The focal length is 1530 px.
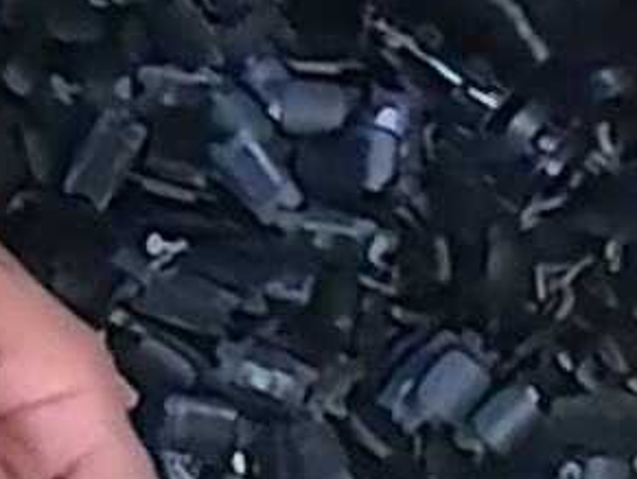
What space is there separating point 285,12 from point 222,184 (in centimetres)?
5.6

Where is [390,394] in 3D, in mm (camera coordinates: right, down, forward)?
(17, 37, 366)

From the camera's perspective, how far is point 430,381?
36.6 centimetres

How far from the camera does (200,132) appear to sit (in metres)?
0.386

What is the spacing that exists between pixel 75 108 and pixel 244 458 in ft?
0.329

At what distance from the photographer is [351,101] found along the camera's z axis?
387mm

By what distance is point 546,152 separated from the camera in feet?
1.270

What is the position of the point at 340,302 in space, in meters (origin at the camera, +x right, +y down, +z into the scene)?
(0.005, 0.015, 0.366)

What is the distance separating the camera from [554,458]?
0.370m

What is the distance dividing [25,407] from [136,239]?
3.53 inches

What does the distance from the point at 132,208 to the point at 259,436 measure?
0.067m

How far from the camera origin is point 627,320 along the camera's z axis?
38.4cm

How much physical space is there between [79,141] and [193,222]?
0.120ft

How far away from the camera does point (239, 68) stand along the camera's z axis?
0.390m

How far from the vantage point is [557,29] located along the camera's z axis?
1.306 feet

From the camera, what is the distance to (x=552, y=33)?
399 mm

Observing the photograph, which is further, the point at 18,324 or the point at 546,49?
the point at 546,49

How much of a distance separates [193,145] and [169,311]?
44 millimetres

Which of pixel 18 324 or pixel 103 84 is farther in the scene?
pixel 103 84

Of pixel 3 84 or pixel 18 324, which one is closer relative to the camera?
pixel 18 324

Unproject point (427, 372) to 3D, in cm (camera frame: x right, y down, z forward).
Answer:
(2.6, 3.2, 36.7)
